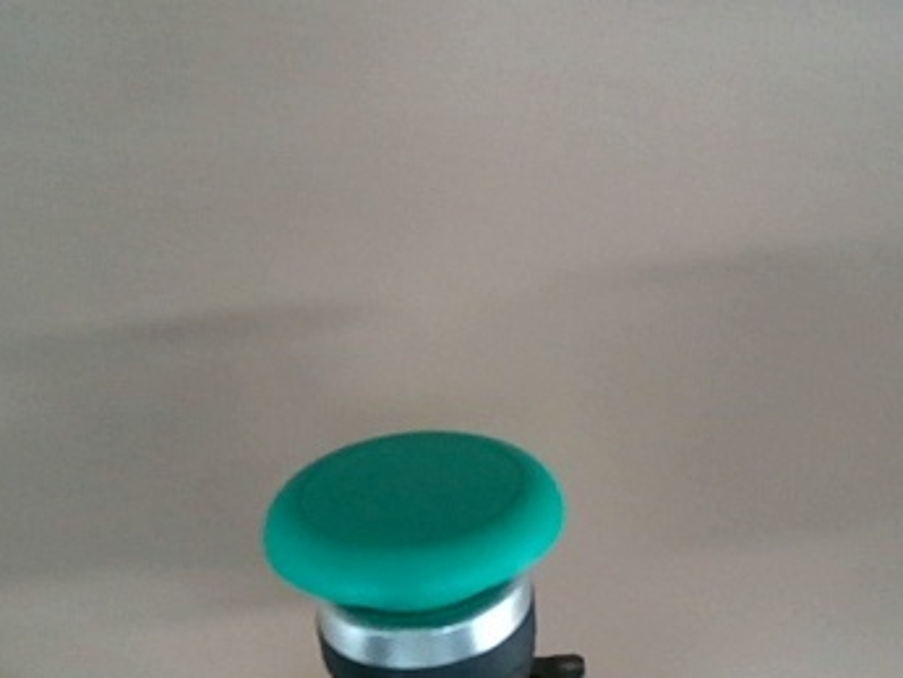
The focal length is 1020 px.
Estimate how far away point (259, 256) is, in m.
0.218
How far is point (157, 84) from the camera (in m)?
0.199
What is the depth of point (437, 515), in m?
0.129
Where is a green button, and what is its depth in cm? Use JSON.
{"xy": [418, 520], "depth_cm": 12.9}
